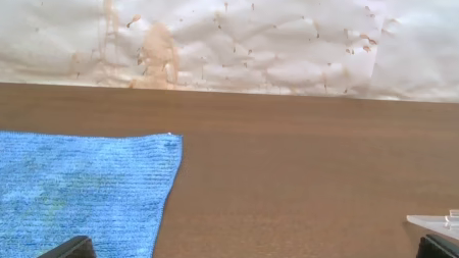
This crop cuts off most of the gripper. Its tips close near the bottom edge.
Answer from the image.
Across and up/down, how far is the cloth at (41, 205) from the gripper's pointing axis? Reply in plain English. Shift 22.2 cm to the left and 13.9 cm down.
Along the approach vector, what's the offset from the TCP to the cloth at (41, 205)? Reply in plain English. Around 18.0 cm to go.
